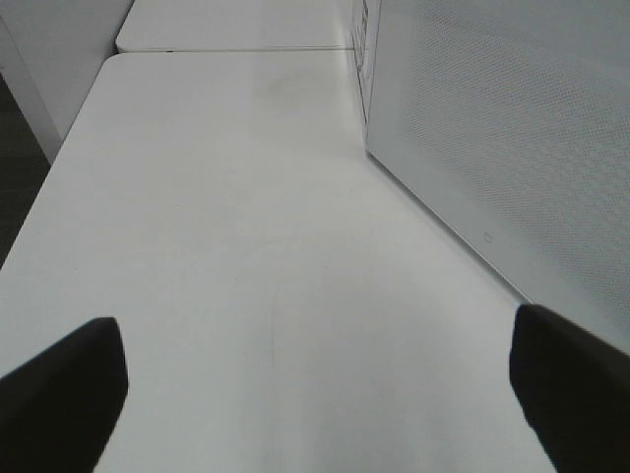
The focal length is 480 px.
(1) So how far away from us is the surface at x=131, y=305 in this picture? Tell me briefly.
Solution: The camera is 16.5in from the surface at x=131, y=305.
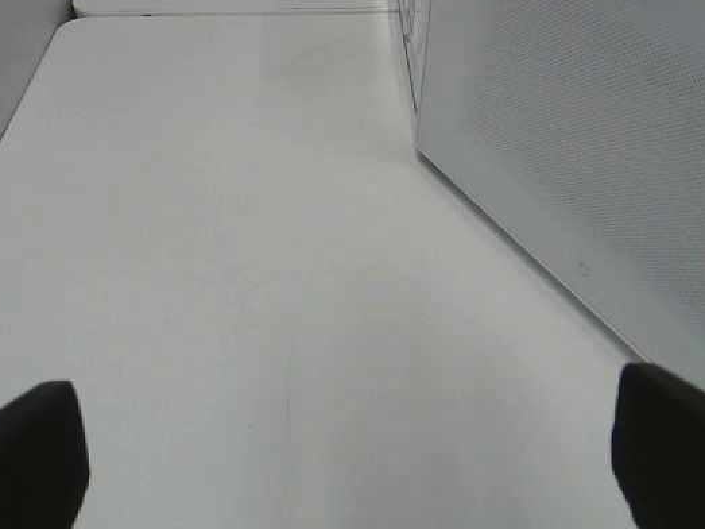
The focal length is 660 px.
(2) So how far away from us is the surface at x=553, y=58 in this picture? Tell me briefly.
Solution: The camera is 14.9in from the surface at x=553, y=58.
